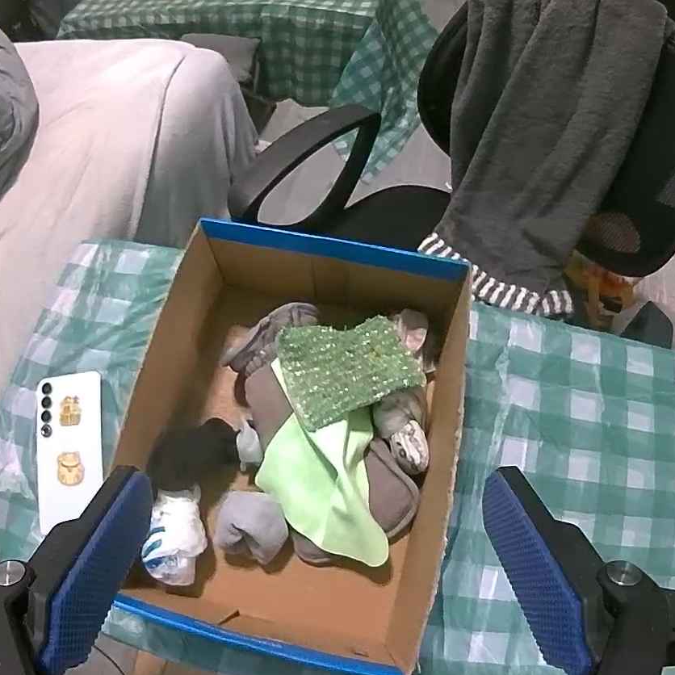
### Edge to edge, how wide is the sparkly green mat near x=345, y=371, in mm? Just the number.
72

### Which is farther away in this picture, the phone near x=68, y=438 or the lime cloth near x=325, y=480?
phone

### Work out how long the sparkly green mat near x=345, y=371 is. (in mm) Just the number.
102

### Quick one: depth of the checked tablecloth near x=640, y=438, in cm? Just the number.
41.3

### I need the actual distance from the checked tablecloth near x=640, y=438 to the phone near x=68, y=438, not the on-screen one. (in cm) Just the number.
56.6

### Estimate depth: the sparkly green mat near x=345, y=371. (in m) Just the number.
0.384

